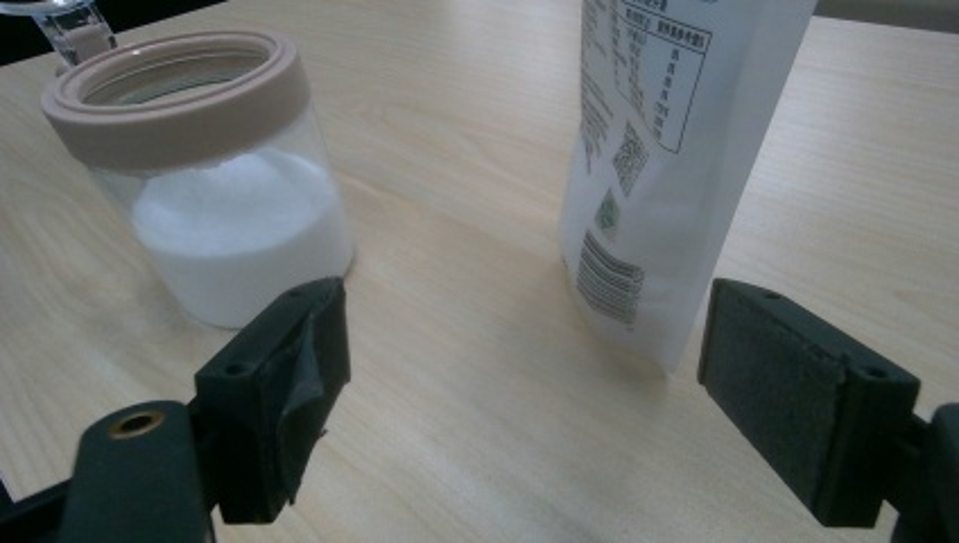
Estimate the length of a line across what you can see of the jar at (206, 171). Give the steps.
Actual size ≈ 6.9 cm
Edges: (128, 212), (313, 117)
Size in the image = √((313 − 128)² + (212 − 117)²) = 208 px
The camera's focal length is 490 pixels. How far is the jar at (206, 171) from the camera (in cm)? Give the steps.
Depth = focal length × actual size / size in the image = 490 × 6.9 / 208 = 16.3 cm
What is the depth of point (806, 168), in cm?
26.0
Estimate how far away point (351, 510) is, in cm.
14.6
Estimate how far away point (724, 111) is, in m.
0.104
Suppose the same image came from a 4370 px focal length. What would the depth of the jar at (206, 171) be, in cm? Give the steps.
Depth = focal length × actual size / size in the image = 4370 × 6.9 / 208 = 145.0 cm
